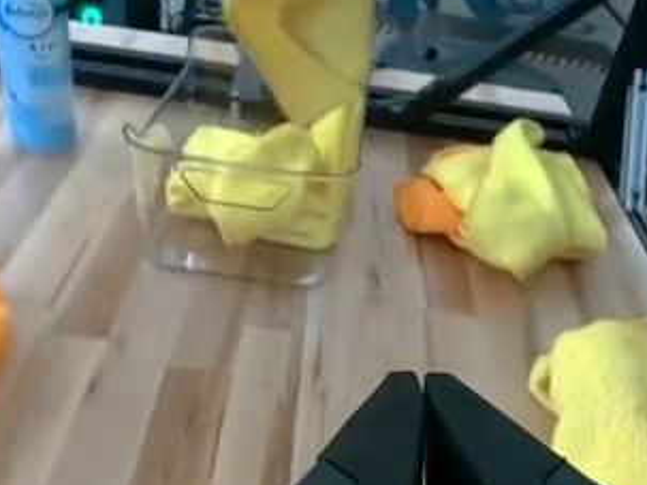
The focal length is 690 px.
Need depth of the spot at (297, 417) from the camera. A rough figure will do.
=> The spot at (297, 417) lies at roughly 437 mm from the camera.
Checking: how far is the spot at (5, 118) from my camera right now? A rough figure will do.
=> The spot at (5, 118) has a depth from the camera of 705 mm.
Quick one: depth of the spot at (596, 315)? A rough figure will do.
=> The camera sees the spot at (596, 315) at a depth of 559 mm.
The spot at (75, 58) — depth? A rough figure will do.
=> Judging by eye, the spot at (75, 58) is 813 mm from the camera.
In this image, which is closer: the spot at (598, 272) or the spot at (9, 454)?
=> Checking the spot at (598, 272) against the spot at (9, 454), the one with less depth is the spot at (9, 454).
Depth reading at the spot at (178, 176)? A rough figure will do.
=> The estimated depth of the spot at (178, 176) from the camera is 506 mm.
The spot at (9, 454) is how far from the spot at (598, 272)? A rough figure will do.
=> The distance of the spot at (598, 272) from the spot at (9, 454) is about 489 mm.
